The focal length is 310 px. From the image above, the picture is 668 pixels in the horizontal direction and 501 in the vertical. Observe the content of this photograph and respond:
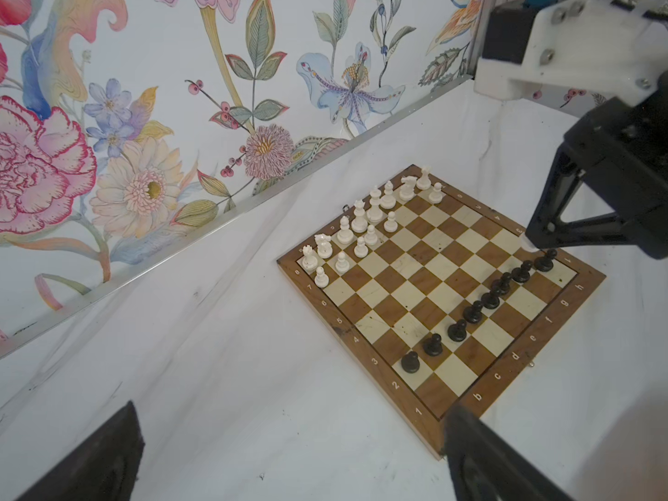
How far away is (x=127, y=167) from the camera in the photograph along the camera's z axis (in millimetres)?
359

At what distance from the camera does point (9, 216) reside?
304mm

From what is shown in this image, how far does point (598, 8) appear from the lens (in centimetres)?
17.0

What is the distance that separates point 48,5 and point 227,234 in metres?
0.28

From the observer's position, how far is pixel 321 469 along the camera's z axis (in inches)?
10.35

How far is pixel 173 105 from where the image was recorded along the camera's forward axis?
359 millimetres

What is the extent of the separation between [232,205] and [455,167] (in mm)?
339

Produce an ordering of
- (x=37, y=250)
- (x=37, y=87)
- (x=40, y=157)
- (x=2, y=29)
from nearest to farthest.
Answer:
(x=2, y=29), (x=37, y=87), (x=40, y=157), (x=37, y=250)

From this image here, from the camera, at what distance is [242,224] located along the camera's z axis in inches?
17.12

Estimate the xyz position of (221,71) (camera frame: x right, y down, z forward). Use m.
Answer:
(-0.145, -0.213, 0.376)

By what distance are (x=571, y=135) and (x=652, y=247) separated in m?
0.06

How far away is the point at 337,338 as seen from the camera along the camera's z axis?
1.079 ft

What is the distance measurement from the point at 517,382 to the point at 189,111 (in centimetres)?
45.0

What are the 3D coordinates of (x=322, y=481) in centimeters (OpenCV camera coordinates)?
(-1.1, 17.9, 25.8)

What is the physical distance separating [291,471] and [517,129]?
52.9 centimetres

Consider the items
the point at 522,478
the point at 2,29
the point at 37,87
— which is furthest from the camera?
the point at 37,87

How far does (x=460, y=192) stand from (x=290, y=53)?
11.37 inches

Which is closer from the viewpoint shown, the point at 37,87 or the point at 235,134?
the point at 37,87

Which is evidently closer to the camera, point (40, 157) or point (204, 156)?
point (40, 157)

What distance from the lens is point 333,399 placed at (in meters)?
0.29

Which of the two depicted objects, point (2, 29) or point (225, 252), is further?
point (225, 252)

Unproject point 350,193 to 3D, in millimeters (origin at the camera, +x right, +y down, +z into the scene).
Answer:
(21, -78, 457)

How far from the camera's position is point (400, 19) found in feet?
1.67
